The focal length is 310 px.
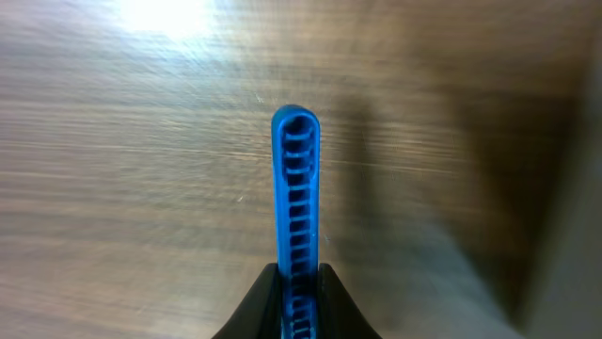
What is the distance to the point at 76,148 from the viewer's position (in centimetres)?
12.2

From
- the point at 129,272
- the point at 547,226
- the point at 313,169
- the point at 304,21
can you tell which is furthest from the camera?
the point at 129,272

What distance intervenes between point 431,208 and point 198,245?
10.0cm

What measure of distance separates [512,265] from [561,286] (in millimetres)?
23

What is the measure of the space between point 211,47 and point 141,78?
0.029 m

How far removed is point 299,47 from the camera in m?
0.098

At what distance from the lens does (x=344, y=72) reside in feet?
0.329

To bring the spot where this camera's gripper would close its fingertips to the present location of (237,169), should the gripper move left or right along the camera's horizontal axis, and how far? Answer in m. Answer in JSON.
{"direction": "left", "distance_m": 0.024}

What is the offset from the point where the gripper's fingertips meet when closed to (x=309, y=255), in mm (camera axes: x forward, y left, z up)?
(-13, -3, 11)

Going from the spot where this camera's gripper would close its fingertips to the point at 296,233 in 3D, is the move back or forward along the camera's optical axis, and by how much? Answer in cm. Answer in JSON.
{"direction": "back", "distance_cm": 1.7}

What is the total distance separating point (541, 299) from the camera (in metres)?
0.130

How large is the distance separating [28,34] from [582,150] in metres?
0.194

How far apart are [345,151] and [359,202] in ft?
0.073

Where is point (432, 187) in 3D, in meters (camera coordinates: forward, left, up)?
(0.114, -0.048, -0.006)

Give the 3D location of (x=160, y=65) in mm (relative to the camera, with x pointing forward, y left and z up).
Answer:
(105, 49, 36)

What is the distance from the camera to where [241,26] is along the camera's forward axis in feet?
0.320

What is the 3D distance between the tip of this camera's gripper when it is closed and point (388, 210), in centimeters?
4.6

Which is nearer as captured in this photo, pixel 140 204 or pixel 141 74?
pixel 141 74

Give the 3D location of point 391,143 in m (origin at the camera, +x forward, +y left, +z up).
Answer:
(0.109, -0.032, 0.010)

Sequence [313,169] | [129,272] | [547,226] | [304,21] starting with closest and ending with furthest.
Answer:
[313,169] → [304,21] → [547,226] → [129,272]

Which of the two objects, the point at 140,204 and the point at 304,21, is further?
the point at 140,204

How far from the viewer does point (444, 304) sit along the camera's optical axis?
0.137 meters

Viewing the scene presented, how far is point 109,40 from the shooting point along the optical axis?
10.3 centimetres

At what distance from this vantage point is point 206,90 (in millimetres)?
107

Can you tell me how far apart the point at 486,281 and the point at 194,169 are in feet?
0.429

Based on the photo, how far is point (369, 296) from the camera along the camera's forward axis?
0.139 metres

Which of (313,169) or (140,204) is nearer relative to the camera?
(313,169)
